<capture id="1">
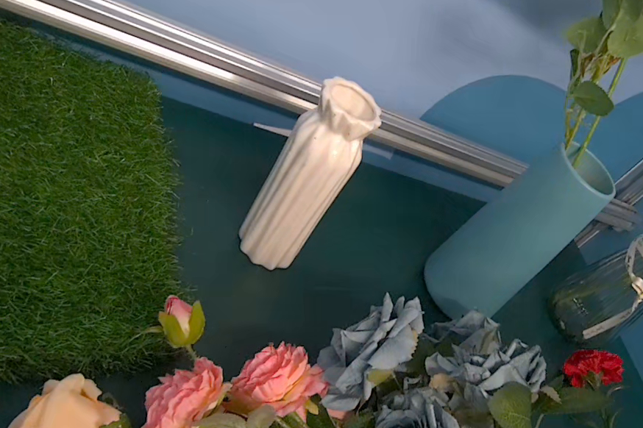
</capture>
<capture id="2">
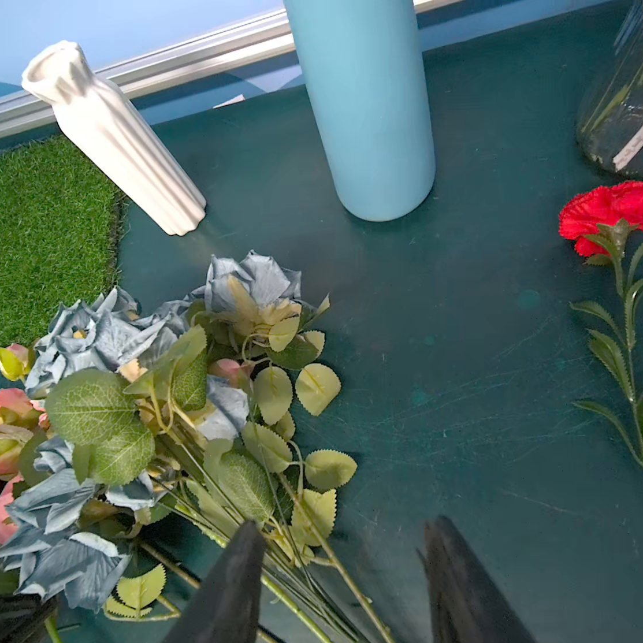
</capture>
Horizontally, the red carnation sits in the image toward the right.
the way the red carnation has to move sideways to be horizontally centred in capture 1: left.
